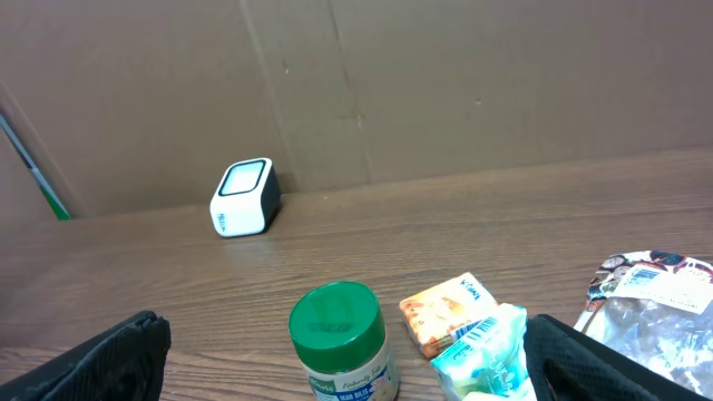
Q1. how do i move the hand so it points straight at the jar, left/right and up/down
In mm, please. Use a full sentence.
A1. To aim the arm at the jar, jog it 9 millimeters left and 107 millimeters down.

